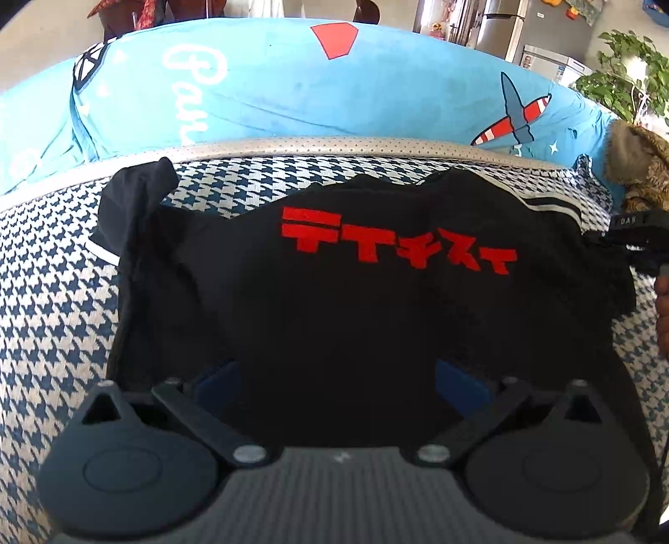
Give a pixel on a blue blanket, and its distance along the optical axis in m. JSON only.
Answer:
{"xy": [335, 92], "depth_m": 0.330}

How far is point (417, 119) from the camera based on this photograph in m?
0.369

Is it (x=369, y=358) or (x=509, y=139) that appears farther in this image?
(x=509, y=139)

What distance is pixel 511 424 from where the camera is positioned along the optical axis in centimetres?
7.4

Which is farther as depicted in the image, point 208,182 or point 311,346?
point 208,182

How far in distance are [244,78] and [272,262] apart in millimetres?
261

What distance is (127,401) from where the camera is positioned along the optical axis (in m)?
0.074

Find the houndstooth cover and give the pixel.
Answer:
[50,293]

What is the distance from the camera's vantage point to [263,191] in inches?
10.93

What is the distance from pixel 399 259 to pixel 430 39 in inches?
13.40

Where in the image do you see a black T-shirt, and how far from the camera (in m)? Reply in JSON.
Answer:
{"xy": [376, 318], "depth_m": 0.201}

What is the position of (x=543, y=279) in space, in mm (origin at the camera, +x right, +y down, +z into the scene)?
(183, -9, 241)

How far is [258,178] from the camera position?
29.2cm

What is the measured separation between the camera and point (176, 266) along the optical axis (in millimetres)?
174

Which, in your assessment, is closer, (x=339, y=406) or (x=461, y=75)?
(x=339, y=406)

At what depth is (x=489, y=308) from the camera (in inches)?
8.54

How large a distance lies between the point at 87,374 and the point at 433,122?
18.54 inches

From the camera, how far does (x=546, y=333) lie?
20.6cm

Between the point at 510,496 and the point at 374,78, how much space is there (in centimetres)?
41.8

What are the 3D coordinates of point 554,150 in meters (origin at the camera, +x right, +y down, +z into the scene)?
(0.394, -0.255, 0.436)
